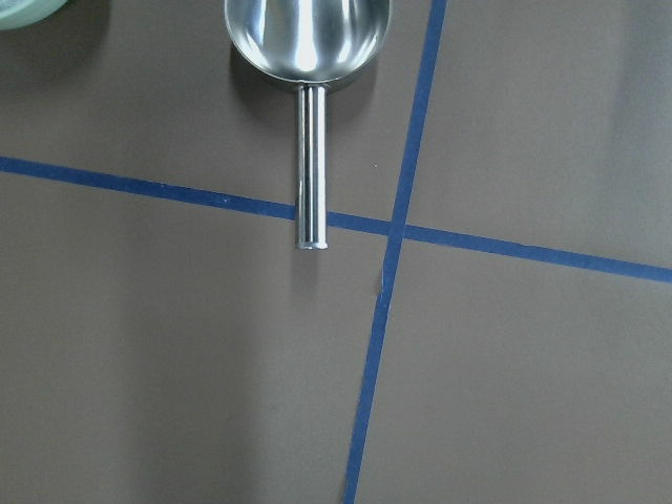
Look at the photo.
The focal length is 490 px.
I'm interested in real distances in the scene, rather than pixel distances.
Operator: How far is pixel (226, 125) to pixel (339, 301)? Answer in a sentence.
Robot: Measured point to point, pixel (226, 125) and pixel (339, 301) are 5.6 inches apart.
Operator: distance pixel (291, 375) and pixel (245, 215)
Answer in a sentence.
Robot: The vector from pixel (291, 375) to pixel (245, 215) has a length of 4.6 inches.
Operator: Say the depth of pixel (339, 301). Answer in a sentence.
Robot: Relative to the camera, pixel (339, 301) sits at a depth of 13.3 inches.
